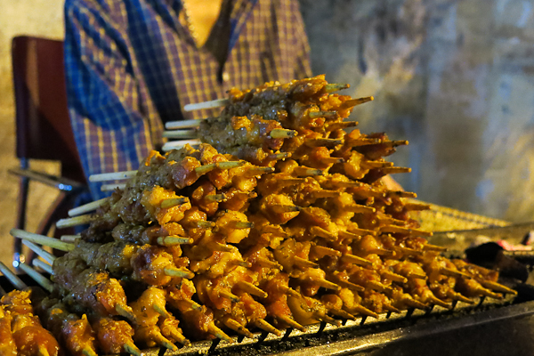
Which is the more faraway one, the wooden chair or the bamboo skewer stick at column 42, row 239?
The wooden chair, I'd say.
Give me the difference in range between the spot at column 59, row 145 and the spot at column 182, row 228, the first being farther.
66.9 cm more distance.
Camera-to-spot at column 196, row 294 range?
About 59.1 cm.
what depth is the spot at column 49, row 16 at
Roughly 161.5 cm from the viewpoint.
